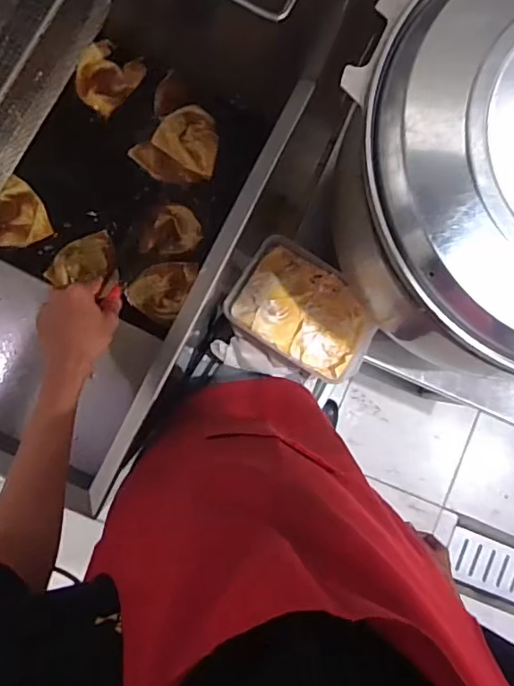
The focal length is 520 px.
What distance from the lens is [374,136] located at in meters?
0.555

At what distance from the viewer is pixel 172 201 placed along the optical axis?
79.8 centimetres

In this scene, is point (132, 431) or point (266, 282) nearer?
point (132, 431)

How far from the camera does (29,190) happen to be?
765 mm

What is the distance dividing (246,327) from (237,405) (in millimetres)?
152

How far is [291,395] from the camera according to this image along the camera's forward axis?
87.4 cm

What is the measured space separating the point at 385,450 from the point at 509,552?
439 mm

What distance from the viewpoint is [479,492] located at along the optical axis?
1471 millimetres

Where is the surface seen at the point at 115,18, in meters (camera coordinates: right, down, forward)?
(-0.209, -0.477, 0.765)

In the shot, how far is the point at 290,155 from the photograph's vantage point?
1.021 meters

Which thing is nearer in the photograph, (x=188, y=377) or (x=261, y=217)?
(x=188, y=377)

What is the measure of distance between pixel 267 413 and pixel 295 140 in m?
0.551

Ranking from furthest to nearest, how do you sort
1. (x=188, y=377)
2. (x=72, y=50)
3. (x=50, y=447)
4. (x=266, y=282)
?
(x=188, y=377), (x=266, y=282), (x=72, y=50), (x=50, y=447)

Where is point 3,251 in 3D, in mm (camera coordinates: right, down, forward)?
(-387, -140, 792)

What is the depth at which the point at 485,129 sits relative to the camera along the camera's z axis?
0.519 meters

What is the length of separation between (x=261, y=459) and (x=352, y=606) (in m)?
0.234

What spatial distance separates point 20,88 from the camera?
18.98 inches

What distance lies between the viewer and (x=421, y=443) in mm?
1470

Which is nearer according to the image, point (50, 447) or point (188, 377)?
point (50, 447)

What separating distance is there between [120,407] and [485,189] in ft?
1.667

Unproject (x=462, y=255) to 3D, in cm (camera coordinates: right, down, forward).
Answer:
(20.5, -8.7, 51.8)

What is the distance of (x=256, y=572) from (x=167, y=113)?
706 mm

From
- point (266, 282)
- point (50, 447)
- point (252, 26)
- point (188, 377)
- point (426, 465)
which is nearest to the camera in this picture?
point (50, 447)
